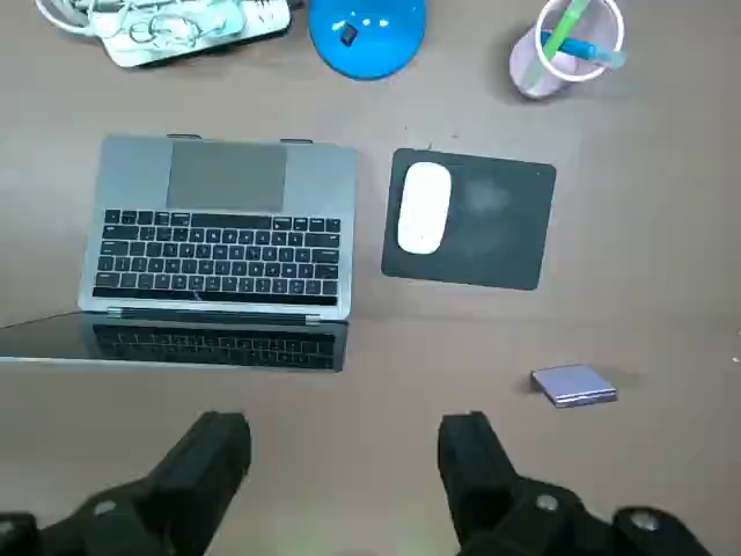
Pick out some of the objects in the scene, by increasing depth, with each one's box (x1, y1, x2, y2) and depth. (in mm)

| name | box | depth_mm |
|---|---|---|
| green marker | [523, 0, 590, 90] | 453 |
| white pen cup | [509, 0, 625, 98] | 464 |
| blue marker | [541, 30, 625, 70] | 465 |
| silver laptop | [0, 136, 357, 371] | 511 |
| blue round object | [309, 0, 426, 79] | 531 |
| white computer mouse | [398, 162, 452, 255] | 545 |
| black mouse pad | [382, 148, 556, 291] | 578 |

